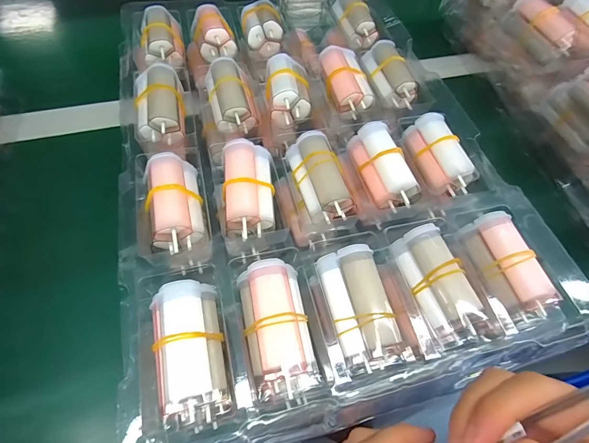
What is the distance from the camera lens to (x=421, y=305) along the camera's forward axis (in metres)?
0.21

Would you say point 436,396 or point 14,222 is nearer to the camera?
point 436,396

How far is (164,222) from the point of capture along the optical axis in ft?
0.69

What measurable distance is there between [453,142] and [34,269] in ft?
1.21

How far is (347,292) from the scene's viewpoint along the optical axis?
200mm

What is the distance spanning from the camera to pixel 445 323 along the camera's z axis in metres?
0.20

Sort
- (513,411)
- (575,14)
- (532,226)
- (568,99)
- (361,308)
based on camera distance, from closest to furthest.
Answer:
(513,411) < (361,308) < (532,226) < (568,99) < (575,14)

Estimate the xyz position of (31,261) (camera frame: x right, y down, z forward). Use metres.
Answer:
(-0.236, 0.036, 0.302)

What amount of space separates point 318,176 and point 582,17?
0.31m

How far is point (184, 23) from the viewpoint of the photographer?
34.7 centimetres

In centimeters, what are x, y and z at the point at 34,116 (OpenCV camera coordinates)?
(-26.8, -10.8, 34.8)

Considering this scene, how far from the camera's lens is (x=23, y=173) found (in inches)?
12.89

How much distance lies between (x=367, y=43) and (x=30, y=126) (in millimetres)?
356

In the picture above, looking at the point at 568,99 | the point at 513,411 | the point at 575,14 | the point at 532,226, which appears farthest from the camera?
the point at 575,14

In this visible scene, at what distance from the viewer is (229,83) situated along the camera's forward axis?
11.12 inches

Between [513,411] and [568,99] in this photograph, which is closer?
[513,411]

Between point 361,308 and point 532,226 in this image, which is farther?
point 532,226

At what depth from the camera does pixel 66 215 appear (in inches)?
14.21

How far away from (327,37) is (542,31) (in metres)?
0.21

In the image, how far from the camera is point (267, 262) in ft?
0.66

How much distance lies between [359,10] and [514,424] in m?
0.37

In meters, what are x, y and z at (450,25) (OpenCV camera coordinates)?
(0.200, -0.250, 0.433)

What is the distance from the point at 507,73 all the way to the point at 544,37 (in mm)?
51
